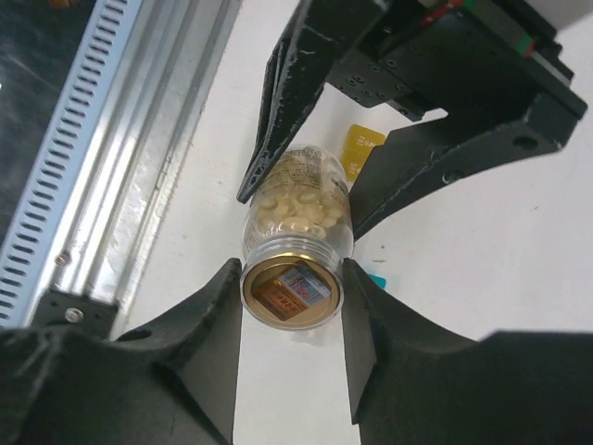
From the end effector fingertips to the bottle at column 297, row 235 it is 20 millimetres.
